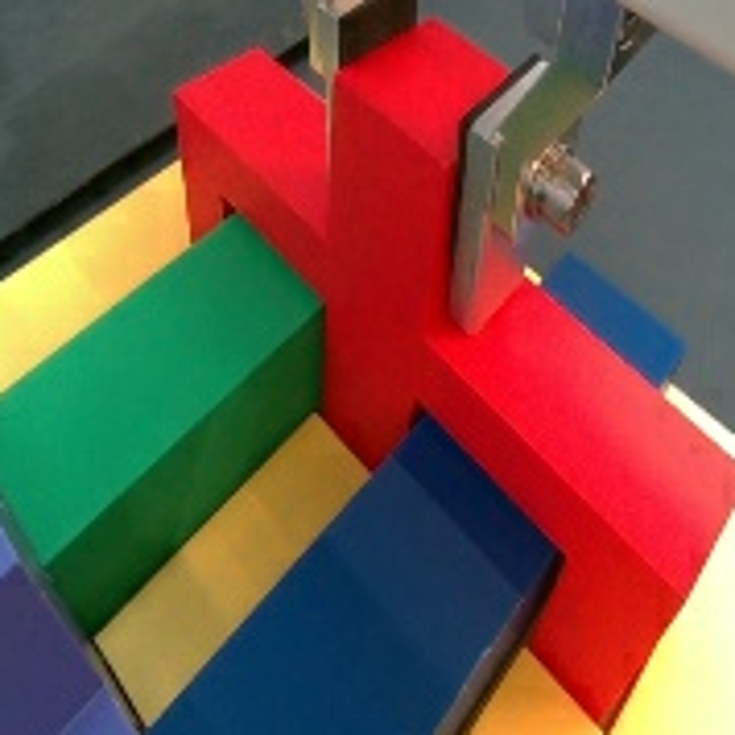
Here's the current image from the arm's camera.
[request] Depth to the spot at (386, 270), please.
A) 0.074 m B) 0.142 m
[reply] B
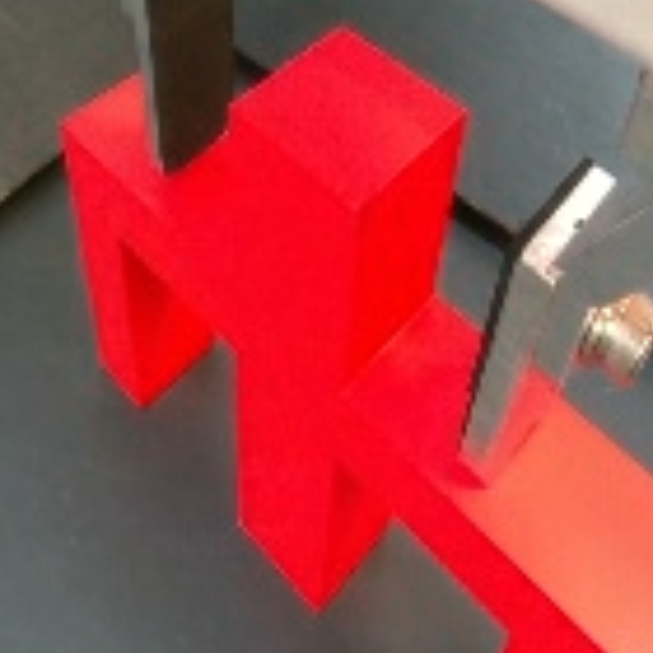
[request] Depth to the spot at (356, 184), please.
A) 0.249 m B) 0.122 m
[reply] B
